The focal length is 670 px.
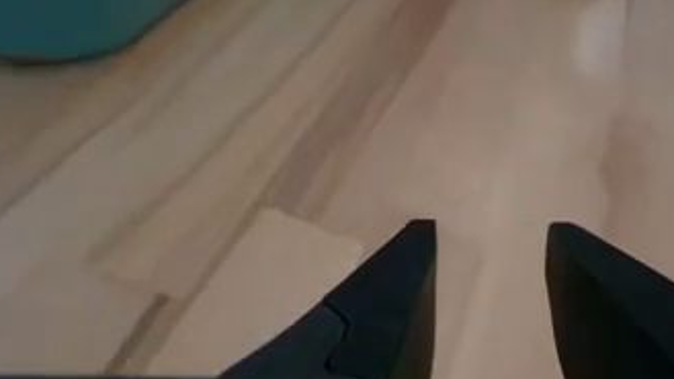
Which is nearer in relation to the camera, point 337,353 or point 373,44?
point 337,353

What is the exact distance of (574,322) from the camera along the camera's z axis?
0.287ft

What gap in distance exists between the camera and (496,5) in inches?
16.03

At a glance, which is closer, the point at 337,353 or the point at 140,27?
the point at 337,353

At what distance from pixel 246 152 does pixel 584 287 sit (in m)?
0.211

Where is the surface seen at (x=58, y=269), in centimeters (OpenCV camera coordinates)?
(-8.8, 2.5, 23.1)

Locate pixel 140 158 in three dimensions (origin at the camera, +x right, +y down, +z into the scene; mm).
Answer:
(-74, -12, 268)

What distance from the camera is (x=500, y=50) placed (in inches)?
14.66

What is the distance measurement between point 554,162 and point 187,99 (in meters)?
0.172

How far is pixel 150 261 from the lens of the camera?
0.783ft

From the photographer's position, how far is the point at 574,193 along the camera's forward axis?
301 mm

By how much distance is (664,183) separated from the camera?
319 millimetres

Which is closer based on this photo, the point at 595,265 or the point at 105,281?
the point at 595,265

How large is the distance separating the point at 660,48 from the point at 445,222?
24.7cm

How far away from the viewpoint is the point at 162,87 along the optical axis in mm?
298

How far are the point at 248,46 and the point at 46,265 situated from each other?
5.68 inches

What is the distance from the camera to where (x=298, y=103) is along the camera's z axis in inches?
12.12

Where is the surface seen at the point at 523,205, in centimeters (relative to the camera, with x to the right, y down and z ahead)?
(8.4, 0.7, 29.0)

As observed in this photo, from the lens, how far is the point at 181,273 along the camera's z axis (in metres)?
0.238

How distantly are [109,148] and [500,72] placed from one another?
0.202m

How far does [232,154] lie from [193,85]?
45mm

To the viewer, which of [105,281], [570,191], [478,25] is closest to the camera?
[105,281]

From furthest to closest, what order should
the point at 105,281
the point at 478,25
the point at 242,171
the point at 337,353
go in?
1. the point at 478,25
2. the point at 242,171
3. the point at 105,281
4. the point at 337,353
